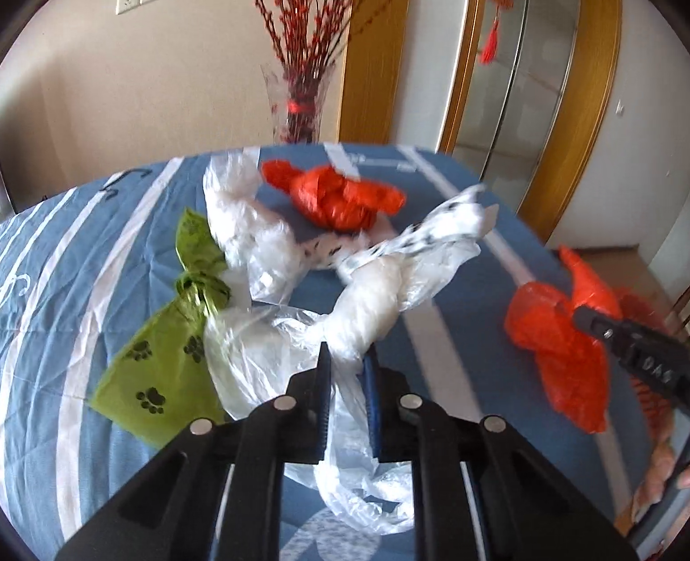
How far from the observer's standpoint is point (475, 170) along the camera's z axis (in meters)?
1.292

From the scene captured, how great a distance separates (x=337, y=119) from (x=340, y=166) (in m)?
0.499

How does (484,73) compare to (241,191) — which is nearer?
(241,191)

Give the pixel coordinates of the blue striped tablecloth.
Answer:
(72, 277)

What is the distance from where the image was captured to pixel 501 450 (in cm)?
5.1

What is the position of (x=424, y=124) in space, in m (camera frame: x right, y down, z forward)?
(0.262, -0.521, 0.780)

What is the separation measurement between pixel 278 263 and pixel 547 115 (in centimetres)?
175.6

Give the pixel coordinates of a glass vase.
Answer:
[300,108]

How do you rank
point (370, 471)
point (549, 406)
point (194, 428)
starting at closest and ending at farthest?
point (194, 428) < point (370, 471) < point (549, 406)

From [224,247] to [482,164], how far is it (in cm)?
149.1

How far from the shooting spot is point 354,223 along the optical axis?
23.3 centimetres

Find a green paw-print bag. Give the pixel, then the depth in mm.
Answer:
[166,362], 131 mm

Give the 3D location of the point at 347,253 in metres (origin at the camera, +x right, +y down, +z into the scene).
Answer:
(0.002, -0.021, 0.216)

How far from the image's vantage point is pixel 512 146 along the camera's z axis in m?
1.191

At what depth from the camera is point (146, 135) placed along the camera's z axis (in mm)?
586

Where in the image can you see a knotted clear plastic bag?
(372, 299)

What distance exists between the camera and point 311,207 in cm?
23.1

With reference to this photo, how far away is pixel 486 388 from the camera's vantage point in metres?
0.153

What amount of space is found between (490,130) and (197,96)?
1.313 metres

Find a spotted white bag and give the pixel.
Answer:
(420, 238)

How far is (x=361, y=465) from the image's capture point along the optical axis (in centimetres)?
10.5

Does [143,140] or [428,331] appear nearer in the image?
[428,331]
